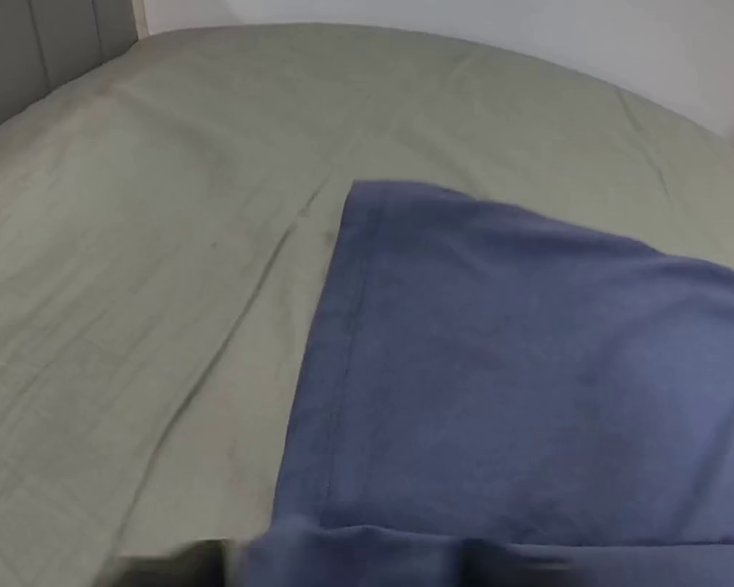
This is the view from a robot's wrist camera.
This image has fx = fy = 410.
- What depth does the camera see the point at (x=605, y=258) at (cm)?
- 23.2 cm.
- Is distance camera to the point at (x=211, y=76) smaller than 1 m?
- Yes.
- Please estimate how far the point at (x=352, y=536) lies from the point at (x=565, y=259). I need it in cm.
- 19.1 cm.
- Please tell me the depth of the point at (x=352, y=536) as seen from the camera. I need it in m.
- 0.120 m.
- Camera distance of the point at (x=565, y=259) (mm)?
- 227 mm.
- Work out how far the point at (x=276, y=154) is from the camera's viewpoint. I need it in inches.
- 11.5 in.
